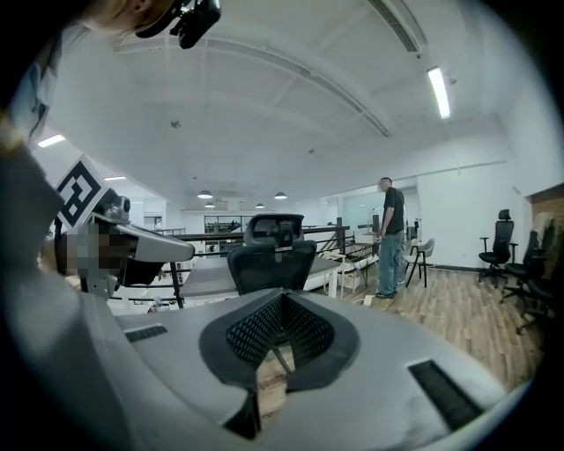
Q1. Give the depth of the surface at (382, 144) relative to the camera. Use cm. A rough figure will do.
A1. approximately 266 centimetres

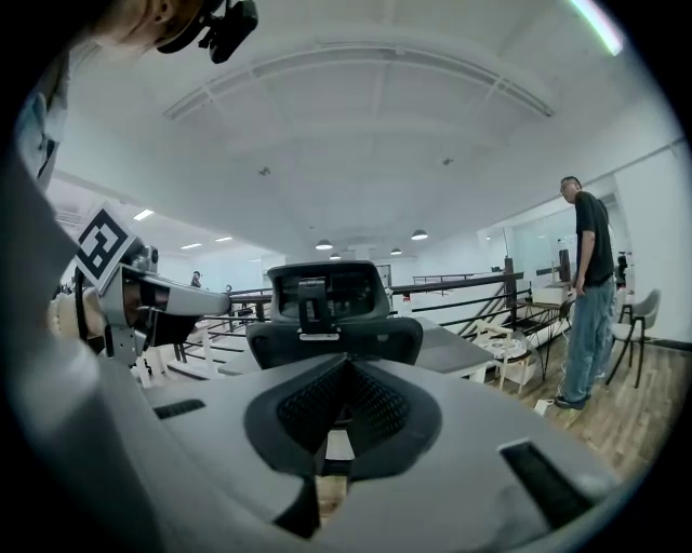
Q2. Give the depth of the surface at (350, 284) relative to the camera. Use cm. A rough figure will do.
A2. approximately 41 centimetres

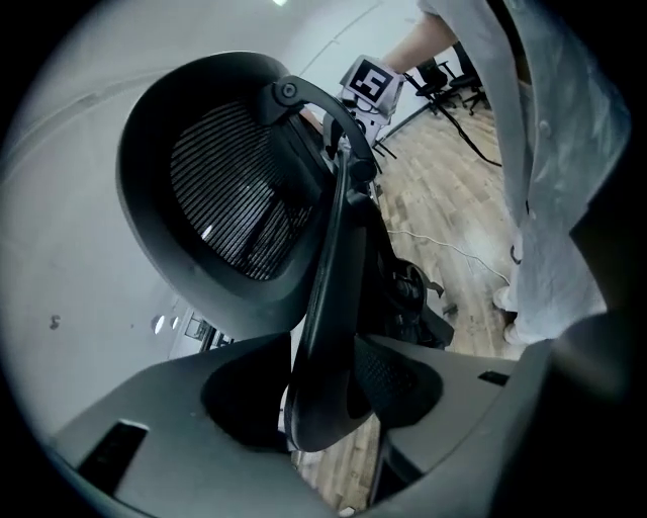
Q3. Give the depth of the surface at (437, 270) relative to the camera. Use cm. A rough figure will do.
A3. approximately 92 centimetres

